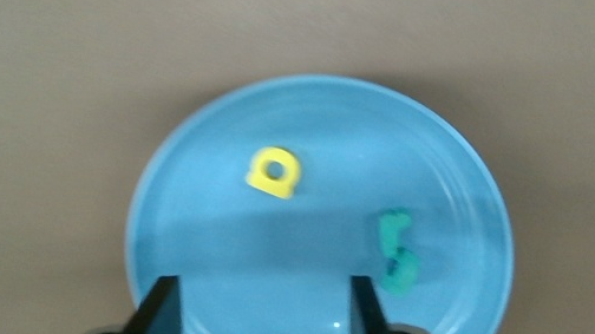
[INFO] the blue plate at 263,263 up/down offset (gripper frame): 1 inch down
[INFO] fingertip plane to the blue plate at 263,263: 3 inches
